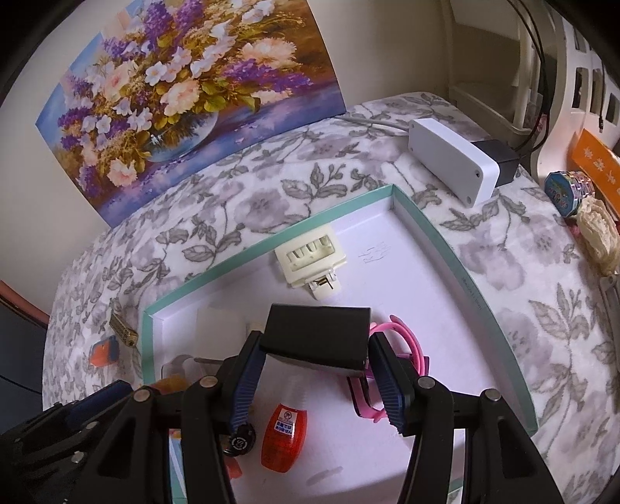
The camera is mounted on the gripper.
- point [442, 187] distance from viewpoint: 21.1 cm
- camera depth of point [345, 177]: 25.0 cm
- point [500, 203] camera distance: 18.3 cm
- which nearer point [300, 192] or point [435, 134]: Point [435, 134]
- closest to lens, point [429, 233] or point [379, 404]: Point [379, 404]
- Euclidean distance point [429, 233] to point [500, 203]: 11.2 cm
